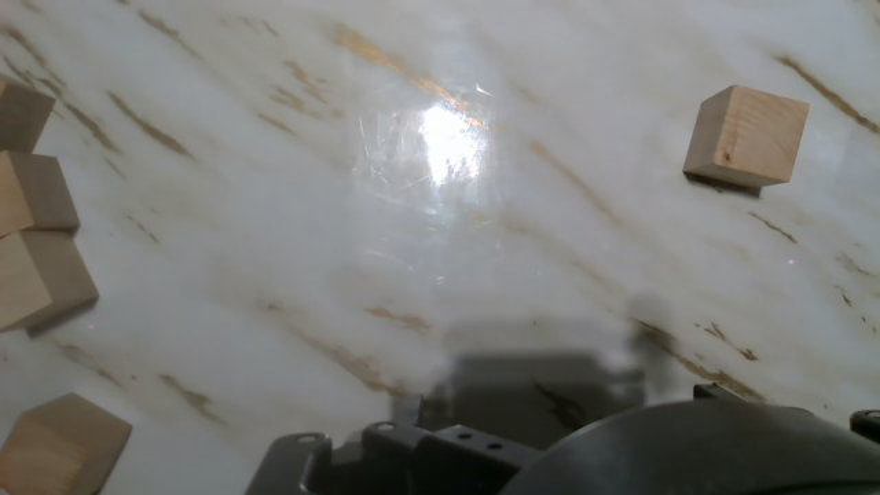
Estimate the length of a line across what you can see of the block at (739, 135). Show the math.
Physical size ≈ 6.2 cm
Edges: (696, 124), (796, 151)
Apparent size = √((796 − 696)² + (151 − 124)²) = 104 px
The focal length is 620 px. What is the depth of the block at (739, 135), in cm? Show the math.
Depth = focal length × physical size / apparent size = 620 × 6.2 / 104 = 37.0 cm
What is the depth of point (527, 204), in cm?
42.4
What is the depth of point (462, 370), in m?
0.43
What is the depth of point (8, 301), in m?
0.38
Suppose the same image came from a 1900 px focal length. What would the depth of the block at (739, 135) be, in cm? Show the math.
Depth = focal length × physical size / apparent size = 1900 × 6.2 / 104 = 113.3 cm
